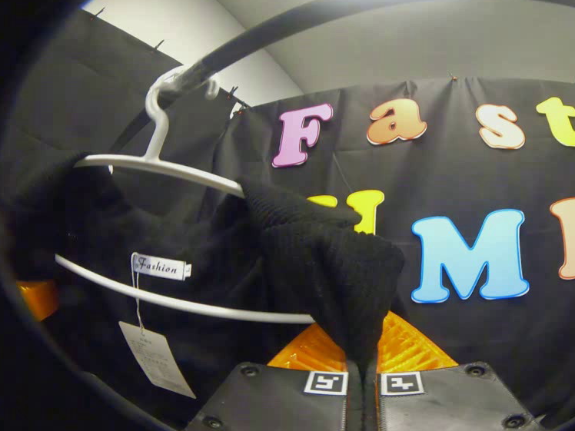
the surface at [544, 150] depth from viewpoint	16.8 inches.
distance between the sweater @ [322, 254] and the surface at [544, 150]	34.1 inches.
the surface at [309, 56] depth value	80.8 inches.
